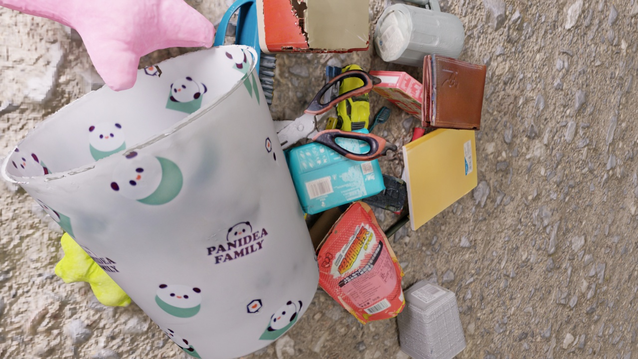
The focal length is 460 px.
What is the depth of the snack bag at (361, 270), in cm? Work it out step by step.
Endpoints: (361, 201), (361, 323)
Actual size ~ 18.0 cm
Size in pixels = 323 - 201 = 122 px
Depth = focal length * actual size / size in pixels = 460 * 18.0 / 122 = 67.9 cm
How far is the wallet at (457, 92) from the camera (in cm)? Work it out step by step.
Endpoints: (453, 58), (453, 129)
Actual size ~ 10.1 cm
Size in pixels = 129 - 58 = 71 px
Depth = focal length * actual size / size in pixels = 460 * 10.1 / 71 = 65.4 cm
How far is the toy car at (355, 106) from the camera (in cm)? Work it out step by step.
Endpoints: (349, 64), (353, 131)
Actual size ~ 9.5 cm
Size in pixels = sqrt((353 - 349)**2 + (131 - 64)**2) = 67 px
Depth = focal length * actual size / size in pixels = 460 * 9.5 / 67 = 65.2 cm
